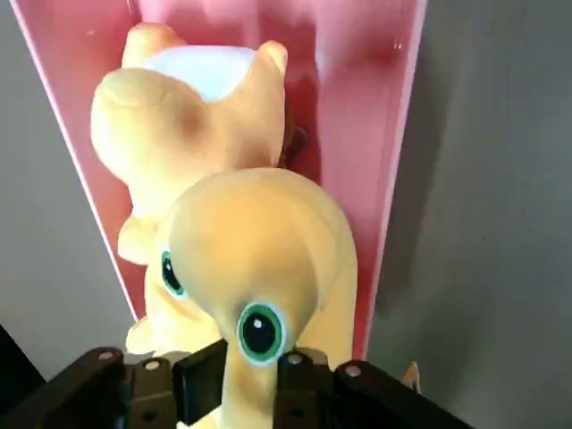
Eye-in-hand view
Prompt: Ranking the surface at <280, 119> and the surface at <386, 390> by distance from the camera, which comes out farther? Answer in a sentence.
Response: The surface at <280, 119> is farther.

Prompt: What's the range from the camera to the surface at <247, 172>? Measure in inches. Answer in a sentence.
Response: I'd estimate 5.6 in.

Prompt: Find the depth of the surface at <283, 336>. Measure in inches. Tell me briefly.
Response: Depth: 4.4 in.

